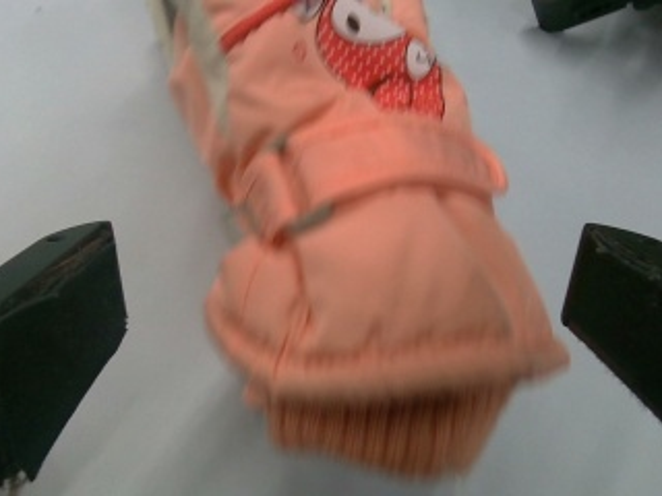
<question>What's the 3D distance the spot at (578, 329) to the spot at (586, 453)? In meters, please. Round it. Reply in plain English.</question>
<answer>Taking depth into account, the spot at (578, 329) and the spot at (586, 453) are 0.13 m apart.</answer>
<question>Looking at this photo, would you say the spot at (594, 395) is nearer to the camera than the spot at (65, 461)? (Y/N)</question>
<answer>N</answer>
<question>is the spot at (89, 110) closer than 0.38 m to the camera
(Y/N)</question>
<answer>Y</answer>
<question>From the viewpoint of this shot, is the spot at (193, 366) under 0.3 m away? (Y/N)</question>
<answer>Y</answer>
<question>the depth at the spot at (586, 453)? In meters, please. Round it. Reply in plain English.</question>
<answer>From the look of it, the spot at (586, 453) is 0.18 m from the camera.</answer>
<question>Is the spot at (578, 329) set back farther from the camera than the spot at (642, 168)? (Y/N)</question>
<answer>N</answer>
